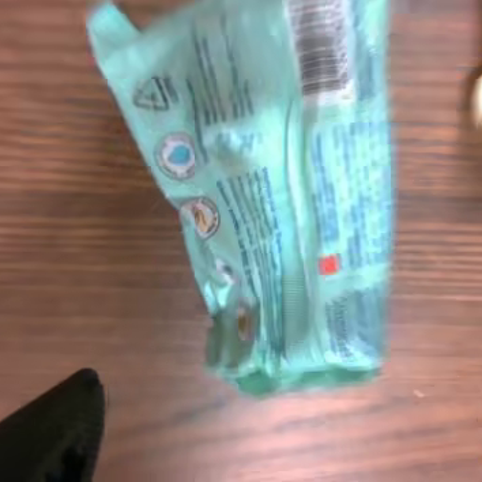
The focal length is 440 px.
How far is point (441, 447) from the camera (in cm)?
20.0
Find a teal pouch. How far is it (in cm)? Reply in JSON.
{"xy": [249, 86], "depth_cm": 11.8}
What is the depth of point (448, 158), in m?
0.147
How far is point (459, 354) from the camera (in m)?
0.179
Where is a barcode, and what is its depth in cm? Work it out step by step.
Pixel: (323, 21)
Edge pixels: (295, 49), (348, 46)
Size in the image = √((348 - 295)² + (49 - 46)²) = 53 px
Physical size ≈ 1.4 cm
Depth = focal length · physical size / size in the image = 440 · 1.4 / 53 = 11.6 cm
